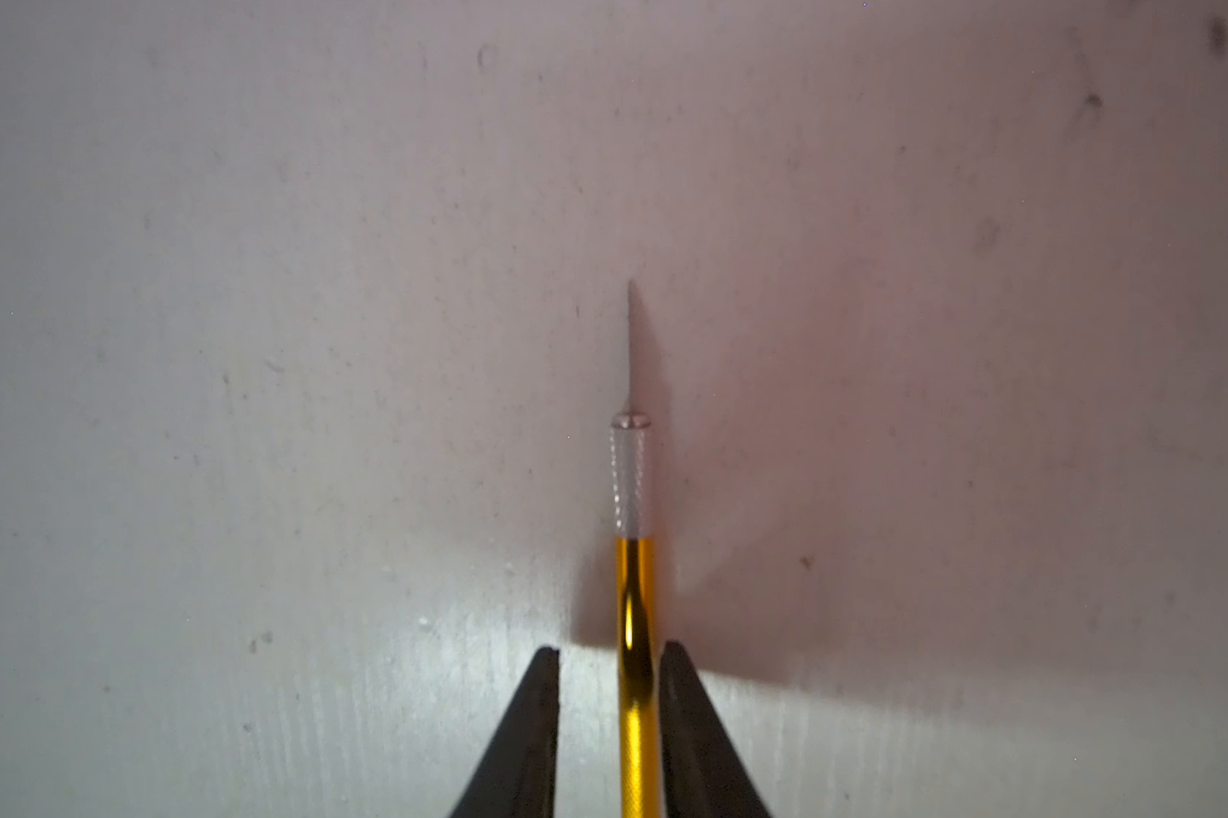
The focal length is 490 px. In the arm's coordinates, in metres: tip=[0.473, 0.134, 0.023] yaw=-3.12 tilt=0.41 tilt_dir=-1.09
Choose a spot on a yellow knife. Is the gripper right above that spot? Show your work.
Yellow knife: pixel (635, 585)
Where the gripper would land: (620, 655)
Error right in the image ≈ 0.003 m
Error up in the image ≈ 0.014 m
Image right, in the arm's axes = (cos(yaw), sin(yaw)) = (cos(-3.12), sin(-3.12)) = (-1.000, -0.022)
Image up, in the arm's axes = (-sin(yaw), cos(yaw)) = (0.022, -1.000)
Move = error right · image right + error up · image up = 0.003 · (-1.000, -0.022) + 0.014 · (0.022, -1.000) = (-0.003, -0.014) m
New position = tip + move = (0.473, 0.134) + (-0.003, -0.014) = (0.470, 0.120) m
Length of the move = √((-0.003)² + (-0.014)²) = 0.014 m
Lined up (within 0.02 m)? 0.014 < 0.02, so yes
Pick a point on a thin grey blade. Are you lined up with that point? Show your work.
Thin grey blade: pixel (630, 343)
Where the gripper would land: (620, 655)
Error right in the image ≈ 0.001 m
Error up in the image ≈ 0.059 m
Image right, in the arm's axes = (cos(yaw), sin(yaw)) = (cos(-3.12), sin(-3.12)) = (-1.000, -0.022)
Image up, in the arm's axes = (-sin(yaw), cos(yaw)) = (0.022, -1.000)
Move = error right · image right + error up · image up = 0.001 · (-1.000, -0.022) + 0.059 · (0.022, -1.000) = (0.000, -0.059) m
New position = tip + move = (0.473, 0.134) + (0.000, -0.059) = (0.473, 0.075) m
Length of the move = √(0.000² + (-0.059)²) = 0.059 m
Lined up (within 0.02 m)? 0.059 ≥ 0.02, so no
